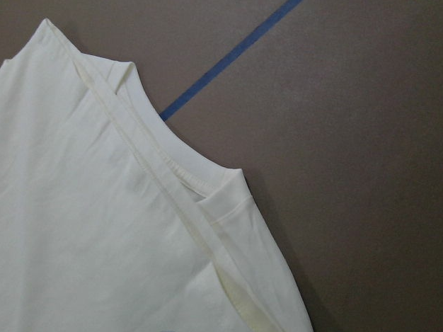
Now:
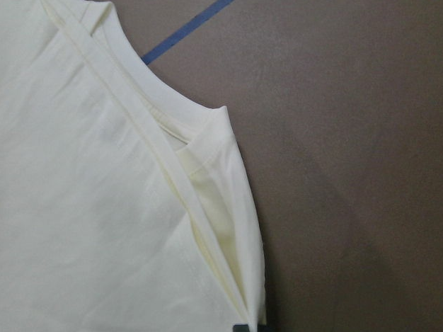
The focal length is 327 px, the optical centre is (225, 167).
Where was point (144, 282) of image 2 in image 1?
[167, 322]
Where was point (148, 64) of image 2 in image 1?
[166, 120]
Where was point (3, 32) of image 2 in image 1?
[42, 92]
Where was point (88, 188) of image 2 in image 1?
[117, 235]
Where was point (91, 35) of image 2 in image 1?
[116, 93]
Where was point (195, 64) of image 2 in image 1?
[206, 118]
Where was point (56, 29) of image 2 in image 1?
[86, 88]
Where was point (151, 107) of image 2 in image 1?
[169, 159]
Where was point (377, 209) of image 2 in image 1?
[375, 256]
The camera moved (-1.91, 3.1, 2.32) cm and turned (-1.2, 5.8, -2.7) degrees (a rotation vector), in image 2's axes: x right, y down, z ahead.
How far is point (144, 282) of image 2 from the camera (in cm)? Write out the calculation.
Same point in image 1: (167, 322)
Lens distortion: small
Corrected for the turn = (167, 322) rotated by (1.2, -5.8, 2.7) degrees = (126, 314)
Parallax in y = 314 - 282 = 32 px
Pixels from centre = 314 - 167 = 147 px
Depth = (focal length * move down - pixels from centre * move ahead) / parallax = (327 * 3.1 - 147 * 2.32) / 32 = (1013.7 - 341.04) / 32 = 672.66 / 32 = 21.0 cm
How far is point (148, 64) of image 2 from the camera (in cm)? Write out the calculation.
Same point in image 1: (166, 120)
Lens distortion: small
Corrected for the turn = (166, 120) rotated by (1.2, -5.8, 2.7) degrees = (133, 108)
Parallax in y = 108 - 64 = 44 px
Pixels from centre = 108 - 167 = -59 px
Depth = (focal length * move down - pixels from centre * move ahead) / parallax = (327 * 3.1 - (-59) * 2.32) / 44 = (1013.7 - (-136.88)) / 44 = 1150.58 / 44 = 26.1 cm
